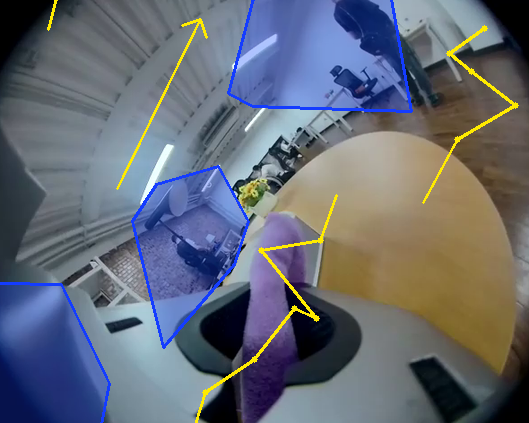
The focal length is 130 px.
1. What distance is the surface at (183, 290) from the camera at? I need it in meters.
Close to 2.28 metres.
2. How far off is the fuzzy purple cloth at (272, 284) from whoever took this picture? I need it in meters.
About 0.08 metres from the camera.
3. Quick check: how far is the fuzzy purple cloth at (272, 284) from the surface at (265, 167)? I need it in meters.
That's roughly 2.97 metres.
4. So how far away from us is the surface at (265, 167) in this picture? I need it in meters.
Roughly 2.88 metres from the viewpoint.
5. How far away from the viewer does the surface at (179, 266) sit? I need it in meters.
Maybe 2.72 metres.
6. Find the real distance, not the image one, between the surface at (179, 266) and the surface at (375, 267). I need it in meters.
Estimated: 3.54 metres.
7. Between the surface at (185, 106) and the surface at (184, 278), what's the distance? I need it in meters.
They're about 3.63 metres apart.
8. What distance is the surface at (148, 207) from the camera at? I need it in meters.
I'd say 2.83 metres.
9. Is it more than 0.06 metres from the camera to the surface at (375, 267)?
yes
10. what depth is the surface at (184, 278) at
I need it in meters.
Depth: 2.54 metres.
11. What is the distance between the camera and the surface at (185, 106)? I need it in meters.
It's roughly 2.20 metres from the lens.
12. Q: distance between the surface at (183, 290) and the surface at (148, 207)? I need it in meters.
2.18 metres or so.
